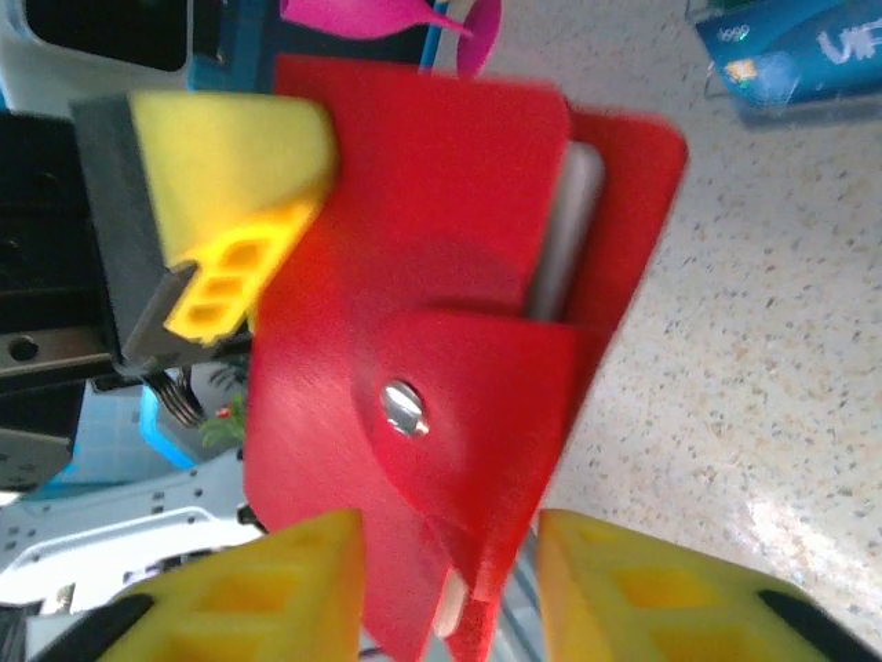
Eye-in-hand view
Prompt: how far do I still have to push forward to be even with the blue VIP card at <786, 54>
Answer in a sentence.
Response: The axial distance from the jaws to the blue VIP card at <786, 54> is 15.4 centimeters.

Prompt: Which way in the onboard image, up or down, gets the tool pointing at the blue VIP card at <786, 54>? Answer in a sentence.
Response: Aiming the end effector at the blue VIP card at <786, 54> requires, in the camera image, a move up.

Prompt: is the blue VIP card at <786, 54> more right than the gripper fingers
Return a boolean.
Response: true

